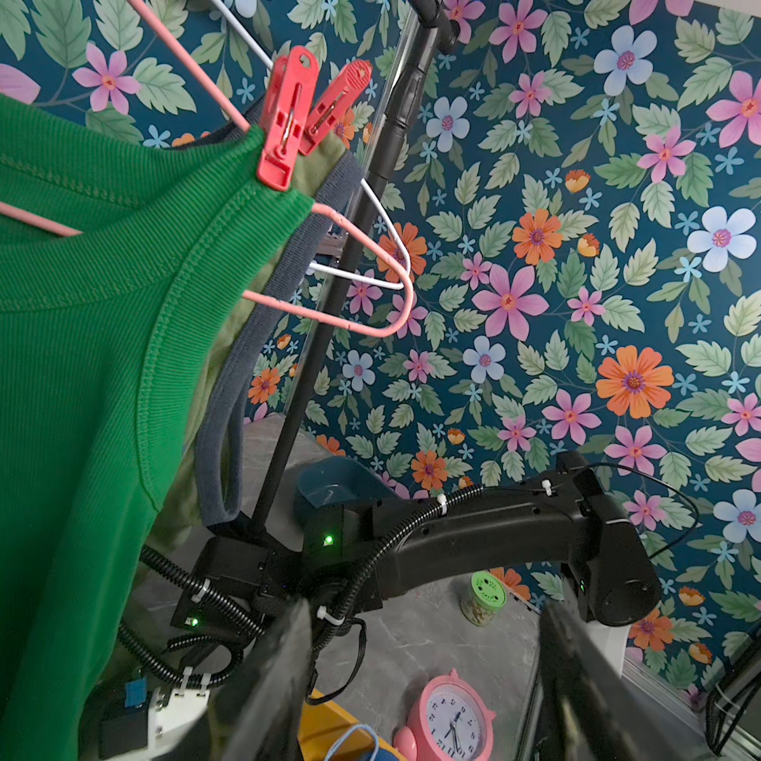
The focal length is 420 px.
offset from gripper axis to the red clothespin at [293, 80]: left by 5.8cm and up by 11.4cm
the red clothespin at [293, 80] forward distance from tips along the gripper's pointing direction: 15.2cm
